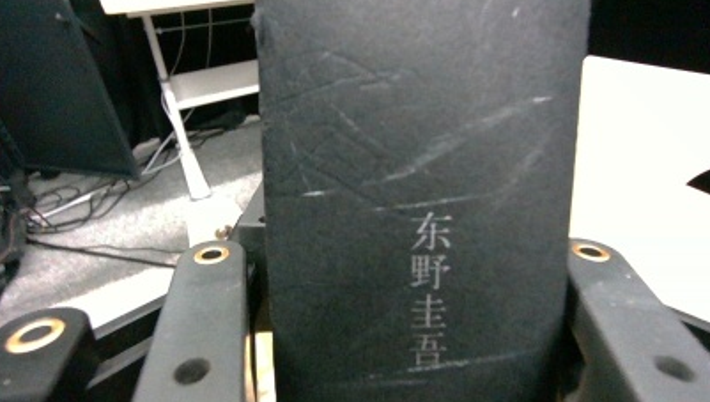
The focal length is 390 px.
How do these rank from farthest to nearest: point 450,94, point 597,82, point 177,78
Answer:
1. point 177,78
2. point 597,82
3. point 450,94

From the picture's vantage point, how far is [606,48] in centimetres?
104.5

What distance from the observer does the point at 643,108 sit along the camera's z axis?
12.95 inches

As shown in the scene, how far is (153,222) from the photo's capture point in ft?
4.733

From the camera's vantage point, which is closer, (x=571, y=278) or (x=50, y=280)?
(x=571, y=278)

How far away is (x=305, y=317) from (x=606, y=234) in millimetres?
436

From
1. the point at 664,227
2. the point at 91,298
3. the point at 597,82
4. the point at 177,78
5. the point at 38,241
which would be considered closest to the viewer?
the point at 597,82

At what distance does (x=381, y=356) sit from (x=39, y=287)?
4.974 feet

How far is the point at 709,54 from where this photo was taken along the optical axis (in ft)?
2.726

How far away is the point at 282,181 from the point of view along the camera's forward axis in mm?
61

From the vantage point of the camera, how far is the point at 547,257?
65mm

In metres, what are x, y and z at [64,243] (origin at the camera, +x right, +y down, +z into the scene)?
(-1.030, 0.151, 1.349)

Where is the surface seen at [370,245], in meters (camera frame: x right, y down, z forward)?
(0.003, 0.007, 0.063)

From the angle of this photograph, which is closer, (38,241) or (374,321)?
(374,321)

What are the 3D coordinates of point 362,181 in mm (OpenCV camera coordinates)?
(1, -3, 62)

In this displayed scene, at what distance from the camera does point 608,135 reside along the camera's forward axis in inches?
14.13

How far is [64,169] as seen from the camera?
1510 millimetres

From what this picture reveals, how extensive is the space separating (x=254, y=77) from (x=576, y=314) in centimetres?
194.3

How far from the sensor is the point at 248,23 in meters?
1.815

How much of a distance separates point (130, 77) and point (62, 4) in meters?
0.486

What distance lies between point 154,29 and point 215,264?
1756 millimetres

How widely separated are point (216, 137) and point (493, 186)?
6.997 feet

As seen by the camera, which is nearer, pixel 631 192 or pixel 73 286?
pixel 631 192
